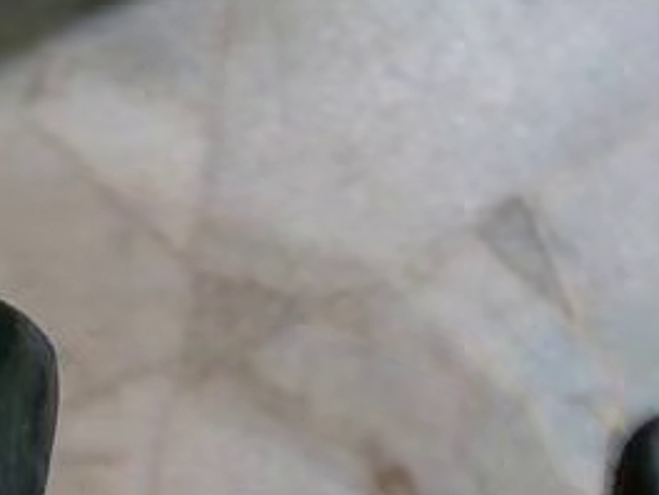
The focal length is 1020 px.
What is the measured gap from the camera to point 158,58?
665 mm

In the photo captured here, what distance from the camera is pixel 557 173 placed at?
2.240ft

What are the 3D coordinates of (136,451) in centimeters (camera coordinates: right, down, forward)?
(-12.4, 13.1, 64.4)

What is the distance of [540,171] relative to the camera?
0.682m

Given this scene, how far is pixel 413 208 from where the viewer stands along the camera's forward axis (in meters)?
0.672

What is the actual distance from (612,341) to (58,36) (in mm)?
415

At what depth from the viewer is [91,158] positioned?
0.657 meters

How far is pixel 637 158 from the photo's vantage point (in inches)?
27.12

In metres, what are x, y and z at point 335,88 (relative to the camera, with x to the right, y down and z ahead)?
(0.004, -0.103, 0.674)

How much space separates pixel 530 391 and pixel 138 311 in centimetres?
26.1

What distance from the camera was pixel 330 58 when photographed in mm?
675

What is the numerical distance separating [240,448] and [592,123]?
0.318 meters

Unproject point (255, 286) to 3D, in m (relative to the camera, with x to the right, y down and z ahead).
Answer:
(-0.048, 0.026, 0.659)

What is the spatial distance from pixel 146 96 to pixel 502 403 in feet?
1.009

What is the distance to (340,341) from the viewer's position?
2.166 ft

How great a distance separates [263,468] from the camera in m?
0.649

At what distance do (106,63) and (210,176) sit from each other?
100mm

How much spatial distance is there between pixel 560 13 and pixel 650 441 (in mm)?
290
